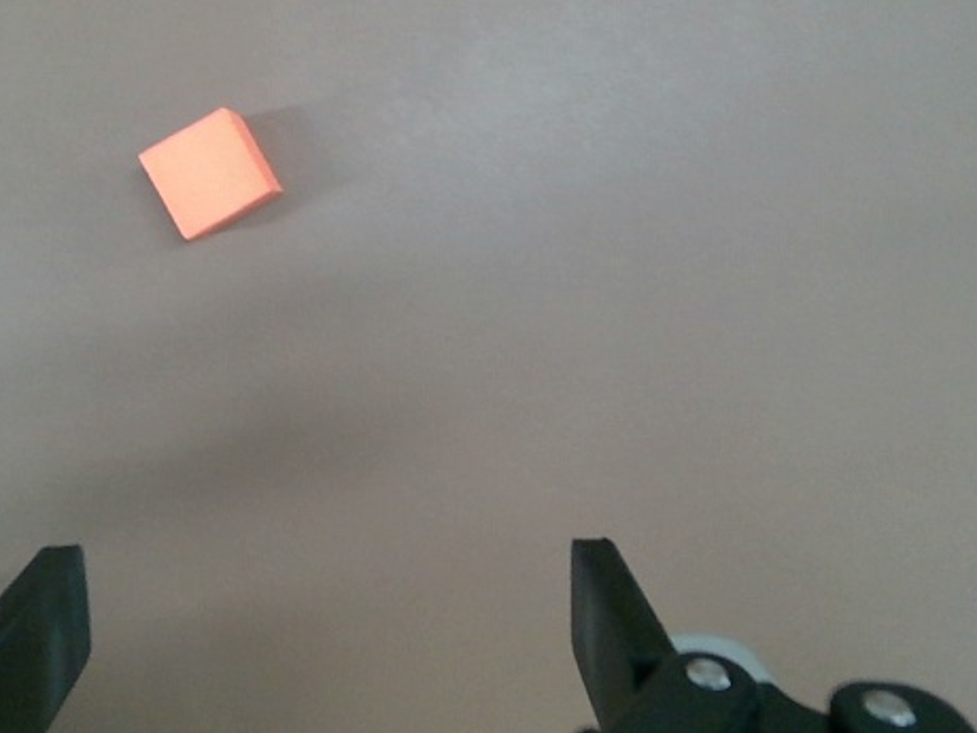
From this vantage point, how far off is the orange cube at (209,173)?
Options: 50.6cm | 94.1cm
50.6cm
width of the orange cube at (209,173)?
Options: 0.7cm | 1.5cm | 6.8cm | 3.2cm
6.8cm
